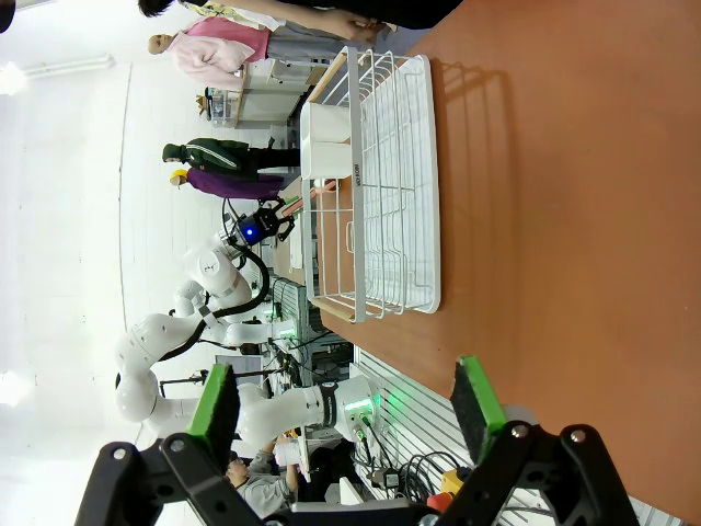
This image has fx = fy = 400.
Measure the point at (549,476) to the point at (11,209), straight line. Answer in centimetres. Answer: 443.4 centimetres
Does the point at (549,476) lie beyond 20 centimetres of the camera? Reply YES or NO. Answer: NO
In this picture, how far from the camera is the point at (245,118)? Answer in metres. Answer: 4.010 metres
